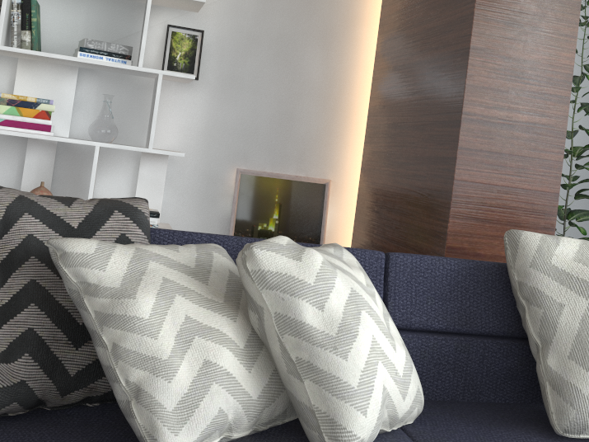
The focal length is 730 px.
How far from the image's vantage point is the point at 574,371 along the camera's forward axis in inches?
58.7

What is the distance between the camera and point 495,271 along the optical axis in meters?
1.73

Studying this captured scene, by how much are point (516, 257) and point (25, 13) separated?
2.48 m

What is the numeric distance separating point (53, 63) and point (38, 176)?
0.54 meters

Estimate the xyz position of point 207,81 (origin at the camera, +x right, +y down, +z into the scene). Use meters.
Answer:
(-0.44, -0.70, 3.60)

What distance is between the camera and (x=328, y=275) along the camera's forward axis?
132 centimetres

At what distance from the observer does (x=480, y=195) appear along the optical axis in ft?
9.04

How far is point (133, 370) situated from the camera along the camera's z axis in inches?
44.7

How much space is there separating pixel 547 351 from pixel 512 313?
20 cm

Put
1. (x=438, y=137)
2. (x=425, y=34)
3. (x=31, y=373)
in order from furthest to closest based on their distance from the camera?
1. (x=425, y=34)
2. (x=438, y=137)
3. (x=31, y=373)

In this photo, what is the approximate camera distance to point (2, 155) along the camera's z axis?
3411 mm

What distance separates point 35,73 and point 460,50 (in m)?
1.96

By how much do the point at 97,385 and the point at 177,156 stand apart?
6.85 ft

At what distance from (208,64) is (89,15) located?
24.3 inches

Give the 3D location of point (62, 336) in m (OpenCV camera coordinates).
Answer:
(-0.39, 0.19, 1.26)

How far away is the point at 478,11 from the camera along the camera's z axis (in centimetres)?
267

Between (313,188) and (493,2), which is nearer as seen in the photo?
(493,2)

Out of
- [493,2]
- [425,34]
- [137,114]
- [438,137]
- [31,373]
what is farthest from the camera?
[137,114]

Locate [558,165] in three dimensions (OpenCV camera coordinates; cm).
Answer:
(103, -22, 282)

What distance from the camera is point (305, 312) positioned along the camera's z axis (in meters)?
1.26

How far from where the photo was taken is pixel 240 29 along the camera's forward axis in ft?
11.8

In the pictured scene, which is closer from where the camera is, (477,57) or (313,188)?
(477,57)

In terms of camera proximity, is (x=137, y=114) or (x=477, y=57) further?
(x=137, y=114)
